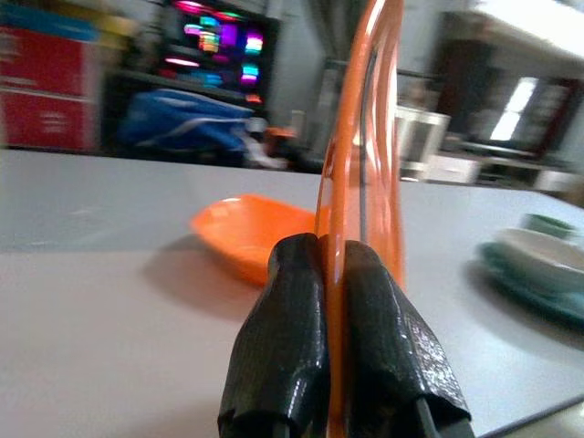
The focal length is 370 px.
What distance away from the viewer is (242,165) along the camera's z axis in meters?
0.91

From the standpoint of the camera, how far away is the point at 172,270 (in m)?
0.41

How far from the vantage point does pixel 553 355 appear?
16.50 inches

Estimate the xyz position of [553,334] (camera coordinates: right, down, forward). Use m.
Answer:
(0.321, 0.144, 0.458)

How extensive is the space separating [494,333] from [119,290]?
41.9cm

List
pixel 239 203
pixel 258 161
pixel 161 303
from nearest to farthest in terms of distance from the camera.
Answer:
pixel 161 303 → pixel 239 203 → pixel 258 161

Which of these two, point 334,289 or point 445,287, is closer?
point 334,289

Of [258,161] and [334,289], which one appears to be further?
[258,161]

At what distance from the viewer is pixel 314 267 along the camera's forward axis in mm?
73

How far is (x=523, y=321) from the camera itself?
18.55 inches

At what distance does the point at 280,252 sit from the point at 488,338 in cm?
43.3

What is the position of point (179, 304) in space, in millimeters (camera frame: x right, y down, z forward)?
(-114, 85, 366)

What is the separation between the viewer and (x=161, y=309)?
1.165 feet

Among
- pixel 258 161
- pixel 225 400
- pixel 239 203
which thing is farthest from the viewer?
pixel 258 161

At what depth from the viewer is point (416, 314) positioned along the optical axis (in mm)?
67

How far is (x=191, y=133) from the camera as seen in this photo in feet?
2.78

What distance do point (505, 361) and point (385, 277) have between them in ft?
1.33

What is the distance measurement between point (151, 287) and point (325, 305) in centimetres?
35.4

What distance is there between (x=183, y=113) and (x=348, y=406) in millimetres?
857

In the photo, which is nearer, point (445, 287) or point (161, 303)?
point (161, 303)

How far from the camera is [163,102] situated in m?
0.84

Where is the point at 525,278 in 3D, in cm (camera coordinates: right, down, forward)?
(33.5, 8.8, 53.8)

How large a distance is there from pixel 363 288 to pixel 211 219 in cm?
38.6
